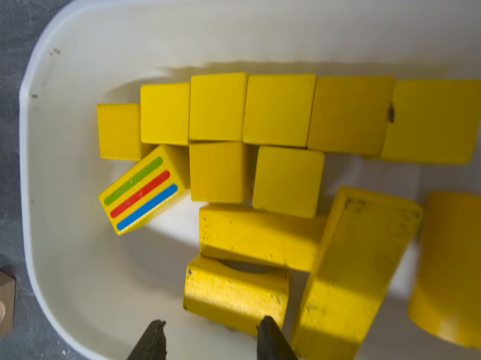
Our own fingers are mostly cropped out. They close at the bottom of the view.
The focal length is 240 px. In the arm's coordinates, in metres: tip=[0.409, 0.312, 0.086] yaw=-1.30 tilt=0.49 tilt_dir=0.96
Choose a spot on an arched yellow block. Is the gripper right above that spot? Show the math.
Arched yellow block: at (235, 293)
Spot straight below the gripper: (233, 293)
Gap right in the picture ≈ 0.001 m
Gap up in the picture ≈ 0.000 m
Picture right, in the arm's axes = (cos(yaw), sin(yaw)) = (cos(-1.30), sin(-1.30)) = (0.267, -0.964)
Picture up, in the arm's axes = (-sin(yaw), cos(yaw)) = (0.964, 0.267)
Move = gap right × picture right + gap up × picture up = 0.001 × (0.267, -0.964) + 0.000 × (0.964, 0.267) = (0.000, -0.001) m
New position = tip + move = (0.409, 0.312) + (0.000, -0.001) = (0.409, 0.311) m
Length of the move = √(0.000² + (-0.001)²) = 0.001 m
Lined up (within 0.02 m)? 0.001 < 0.02, so yes
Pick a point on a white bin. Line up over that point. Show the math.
White bin: at (29, 184)
Spot straight below the gripper: (233, 293)
Gap right in the picture ≈ -0.112 m
Gap up in the picture ≈ 0.057 m
Picture right, in the arm's axes = (cos(yaw), sin(yaw)) = (cos(-1.30), sin(-1.30)) = (0.267, -0.964)
Picture up, in the arm's axes = (-sin(yaw), cos(yaw)) = (0.964, 0.267)
Move = gap right × picture right + gap up × picture up = -0.112 × (0.267, -0.964) + 0.057 × (0.964, 0.267) = (0.025, 0.123) m
New position = tip + move = (0.409, 0.312) + (0.025, 0.123) = (0.434, 0.435) m
Length of the move = √(0.025² + 0.123²) = 0.126 m
Lined up to begin with (within 0.02 m)? 0.126 ≥ 0.02, so no
